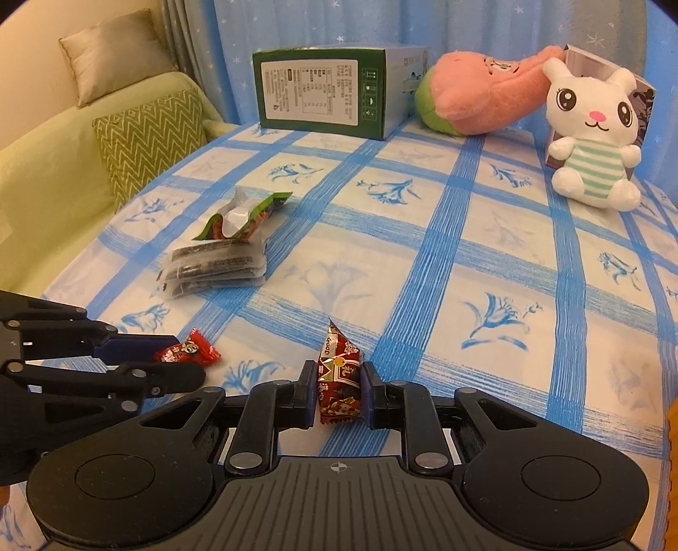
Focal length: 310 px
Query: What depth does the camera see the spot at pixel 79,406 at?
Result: About 7.9cm.
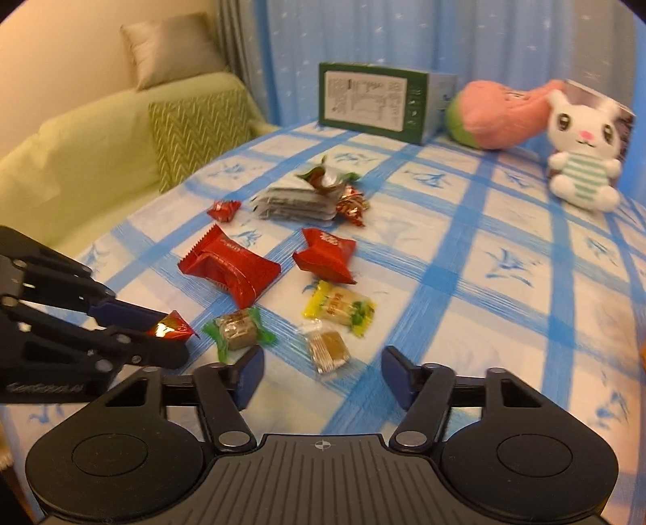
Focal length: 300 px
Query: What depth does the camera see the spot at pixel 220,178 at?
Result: About 36.7cm.
